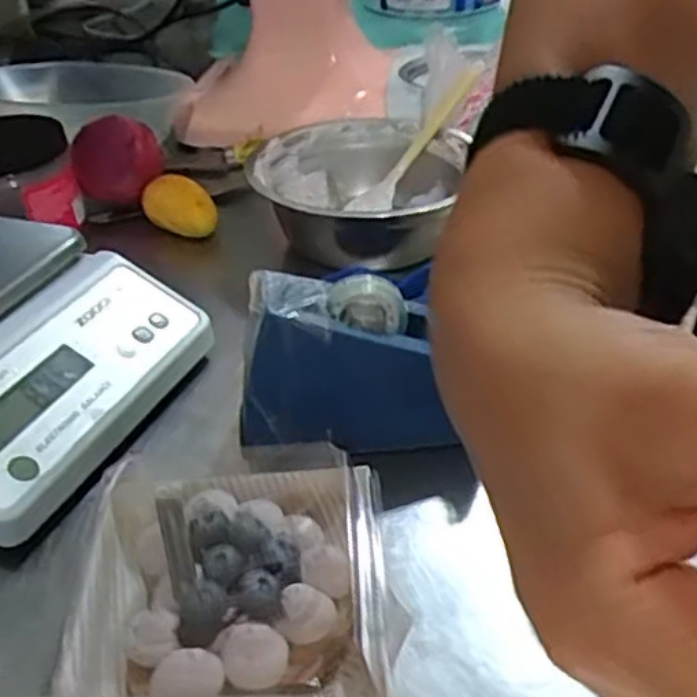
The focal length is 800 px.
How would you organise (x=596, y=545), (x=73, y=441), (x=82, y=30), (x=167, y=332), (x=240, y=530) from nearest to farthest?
(x=596, y=545) → (x=240, y=530) → (x=73, y=441) → (x=167, y=332) → (x=82, y=30)

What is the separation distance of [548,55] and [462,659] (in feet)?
0.78

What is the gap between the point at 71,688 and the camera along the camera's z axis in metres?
0.30

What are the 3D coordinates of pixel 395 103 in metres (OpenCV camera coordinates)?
(0.047, -0.246, 0.810)

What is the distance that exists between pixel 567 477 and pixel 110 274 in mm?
410

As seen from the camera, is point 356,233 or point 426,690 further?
point 356,233

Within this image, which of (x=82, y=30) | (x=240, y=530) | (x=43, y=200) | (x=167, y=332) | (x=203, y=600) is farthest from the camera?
(x=82, y=30)

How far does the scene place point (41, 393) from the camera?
43.3cm

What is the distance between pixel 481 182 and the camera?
0.21 meters

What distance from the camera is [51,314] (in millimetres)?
470

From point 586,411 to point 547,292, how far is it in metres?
0.04

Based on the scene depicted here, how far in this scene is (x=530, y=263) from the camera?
7.49 inches

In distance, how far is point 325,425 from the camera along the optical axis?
432 millimetres

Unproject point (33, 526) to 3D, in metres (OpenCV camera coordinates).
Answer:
(-0.153, 0.086, 0.387)

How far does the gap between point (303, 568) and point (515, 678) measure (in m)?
0.10

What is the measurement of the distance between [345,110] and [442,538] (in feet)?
1.76

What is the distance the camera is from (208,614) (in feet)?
0.97

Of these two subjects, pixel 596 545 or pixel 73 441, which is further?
pixel 73 441

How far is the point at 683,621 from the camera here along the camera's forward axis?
12.8cm

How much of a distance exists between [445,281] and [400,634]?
0.20 meters

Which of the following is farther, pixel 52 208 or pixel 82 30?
pixel 82 30

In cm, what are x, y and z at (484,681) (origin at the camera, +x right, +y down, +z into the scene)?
(5.6, 13.7, 32.3)

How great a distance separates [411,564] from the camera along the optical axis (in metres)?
0.37
